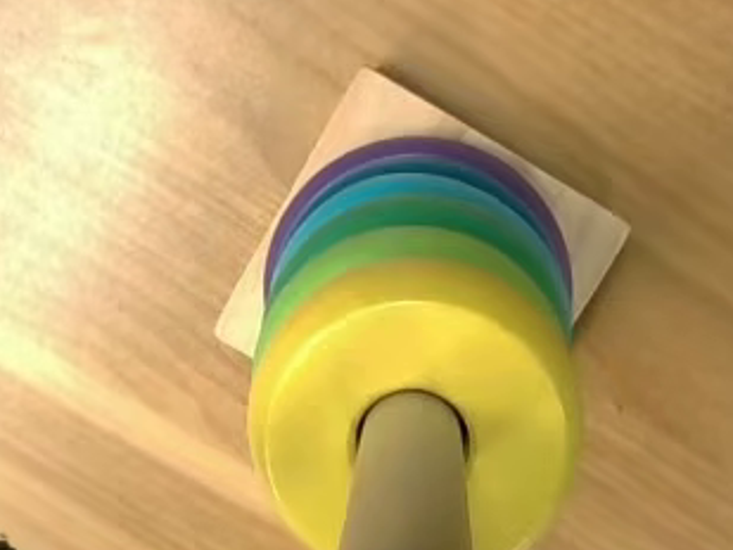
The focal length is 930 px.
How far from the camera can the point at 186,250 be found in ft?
0.88

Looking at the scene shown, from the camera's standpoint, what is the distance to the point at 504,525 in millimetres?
142

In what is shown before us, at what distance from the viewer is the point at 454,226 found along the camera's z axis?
16.4 cm

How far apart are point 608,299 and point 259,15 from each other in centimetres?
12.7

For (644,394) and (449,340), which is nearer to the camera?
(449,340)

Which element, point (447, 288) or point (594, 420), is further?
point (594, 420)

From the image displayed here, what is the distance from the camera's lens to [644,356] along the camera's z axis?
0.871 feet

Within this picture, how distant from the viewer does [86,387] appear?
27.9 cm

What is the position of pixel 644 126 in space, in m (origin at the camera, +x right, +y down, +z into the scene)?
(0.077, -0.041, 0.253)

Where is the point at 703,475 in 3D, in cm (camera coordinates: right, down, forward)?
(10.1, 6.0, 27.2)

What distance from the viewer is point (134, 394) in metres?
0.28

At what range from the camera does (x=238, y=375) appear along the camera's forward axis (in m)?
0.28

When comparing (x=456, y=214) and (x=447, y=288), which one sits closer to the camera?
(x=447, y=288)

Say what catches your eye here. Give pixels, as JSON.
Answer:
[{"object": "light blue ring", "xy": [411, 183]}, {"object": "light green ring", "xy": [411, 242]}]

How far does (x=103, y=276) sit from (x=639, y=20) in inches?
6.63

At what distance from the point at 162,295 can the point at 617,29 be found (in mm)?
149

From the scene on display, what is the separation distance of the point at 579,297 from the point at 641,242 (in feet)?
0.10

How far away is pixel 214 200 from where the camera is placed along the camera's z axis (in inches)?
10.45
